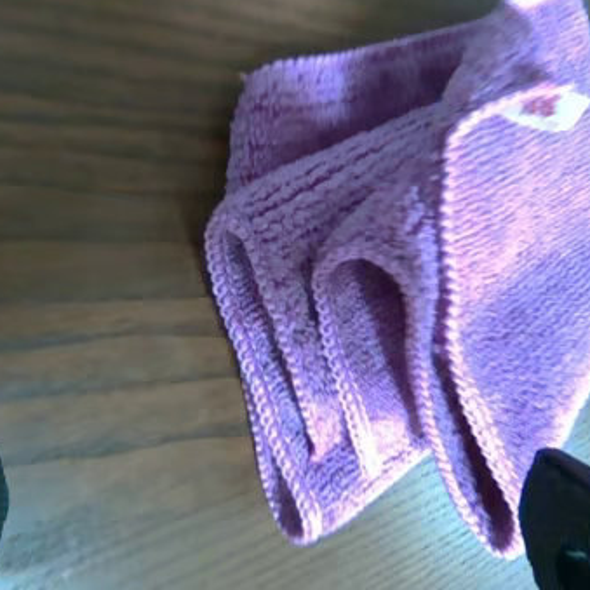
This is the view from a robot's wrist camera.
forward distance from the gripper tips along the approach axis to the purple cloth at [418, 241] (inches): 1.6
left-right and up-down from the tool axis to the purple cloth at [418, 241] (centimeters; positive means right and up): (+3.5, +2.6)
